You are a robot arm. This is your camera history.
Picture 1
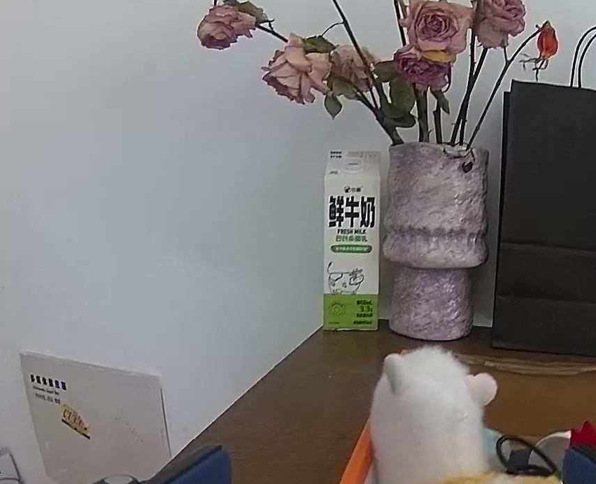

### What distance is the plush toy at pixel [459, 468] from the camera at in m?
0.196

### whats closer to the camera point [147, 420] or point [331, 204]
point [331, 204]

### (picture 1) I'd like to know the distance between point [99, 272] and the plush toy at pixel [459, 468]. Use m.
0.882

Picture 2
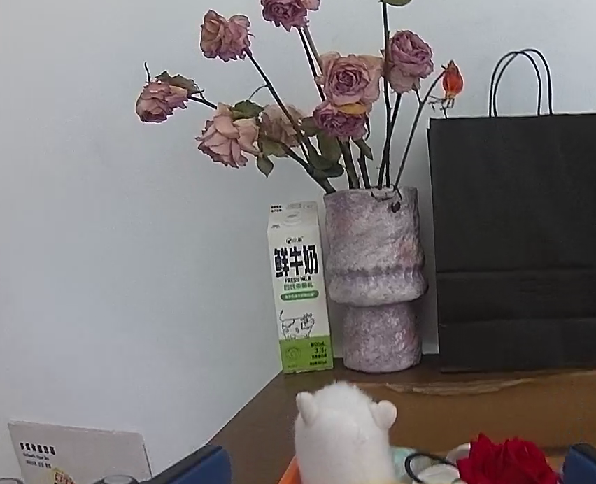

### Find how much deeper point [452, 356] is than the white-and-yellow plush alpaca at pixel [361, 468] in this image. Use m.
0.390

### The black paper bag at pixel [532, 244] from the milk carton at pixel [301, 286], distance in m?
0.310

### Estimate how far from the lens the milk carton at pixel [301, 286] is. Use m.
0.713

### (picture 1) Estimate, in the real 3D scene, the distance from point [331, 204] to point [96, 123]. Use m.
0.534

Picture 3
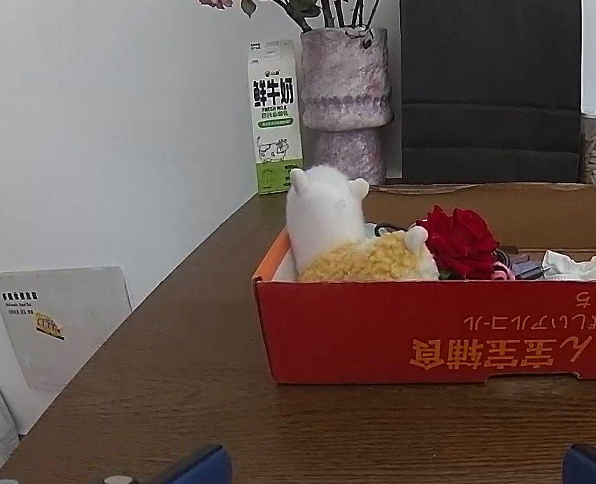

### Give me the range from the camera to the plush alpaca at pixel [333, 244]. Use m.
0.336

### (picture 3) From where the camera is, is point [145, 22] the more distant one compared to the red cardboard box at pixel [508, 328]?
yes

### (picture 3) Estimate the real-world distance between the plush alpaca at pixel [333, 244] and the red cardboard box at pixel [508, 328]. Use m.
0.123

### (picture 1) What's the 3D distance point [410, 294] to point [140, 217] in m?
0.511

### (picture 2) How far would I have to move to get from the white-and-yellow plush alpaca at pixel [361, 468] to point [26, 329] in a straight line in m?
0.996

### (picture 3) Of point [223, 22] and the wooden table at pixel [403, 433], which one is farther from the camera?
point [223, 22]

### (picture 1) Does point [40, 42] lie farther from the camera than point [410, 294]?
yes

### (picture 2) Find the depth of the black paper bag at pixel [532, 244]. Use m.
0.603

